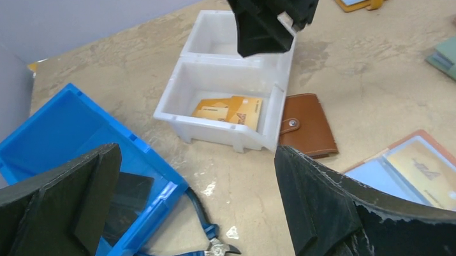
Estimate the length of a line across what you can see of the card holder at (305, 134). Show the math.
Physical size ≈ 7.6 cm
Edge pixels: (279, 134), (327, 120)
Apparent size = √((327 − 279)² + (134 − 120)²) = 50 px
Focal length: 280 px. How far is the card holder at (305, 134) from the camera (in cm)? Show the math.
Depth = focal length × physical size ÷ apparent size = 280 × 7.6 ÷ 50 = 42.6 cm
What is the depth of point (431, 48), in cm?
46.8
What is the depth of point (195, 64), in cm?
45.8
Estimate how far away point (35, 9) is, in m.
0.596
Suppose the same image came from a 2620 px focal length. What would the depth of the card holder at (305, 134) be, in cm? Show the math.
Depth = focal length × physical size ÷ apparent size = 2620 × 7.6 ÷ 50 = 398.2 cm
